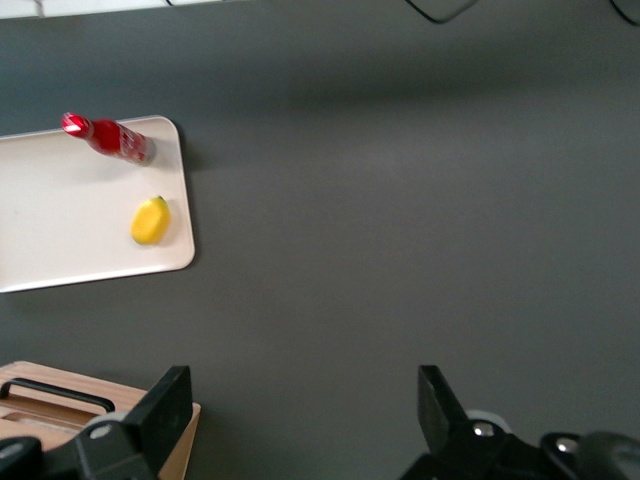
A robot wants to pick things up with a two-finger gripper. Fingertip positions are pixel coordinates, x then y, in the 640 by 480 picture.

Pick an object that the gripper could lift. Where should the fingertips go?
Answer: [[84, 147], [97, 117]]

